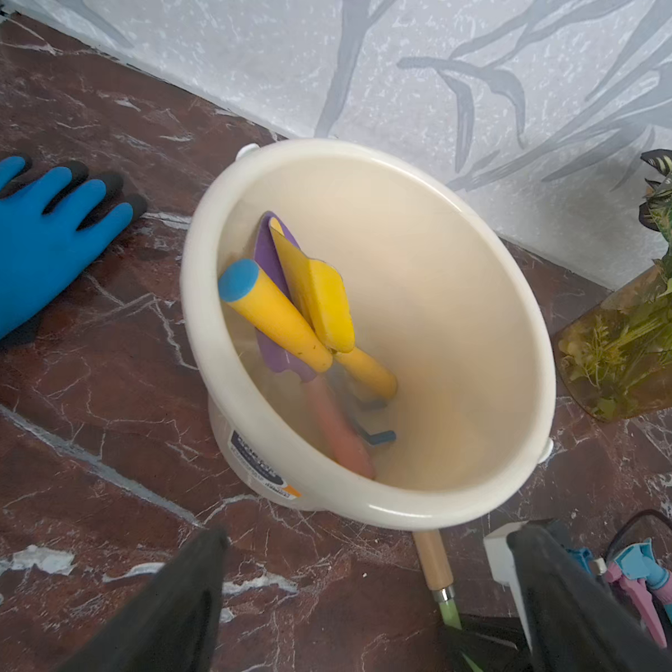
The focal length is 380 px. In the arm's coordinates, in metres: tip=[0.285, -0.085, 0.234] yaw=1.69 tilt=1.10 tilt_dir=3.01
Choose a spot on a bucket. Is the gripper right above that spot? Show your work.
Bucket: at (447, 318)
Spot straight below the gripper: (228, 575)
Error right in the image: about 0.122 m
Error up in the image: about 0.168 m
Image right, in the arm's axes = (cos(yaw), sin(yaw)) = (cos(1.69), sin(1.69)) = (-0.119, 0.993)
Image up, in the arm's axes = (-sin(yaw), cos(yaw)) = (-0.993, -0.119)
Move = error right * image right + error up * image up = 0.122 * (-0.119, 0.993) + 0.168 * (-0.993, -0.119) = (-0.181, 0.101) m
Target = tip + move = (0.285, -0.085) + (-0.181, 0.101) = (0.104, 0.016) m
Length of the move = sqrt((-0.181)^2 + 0.101^2) = 0.207 m
Lined up (within 0.02 m)? 0.207 >= 0.02, so no
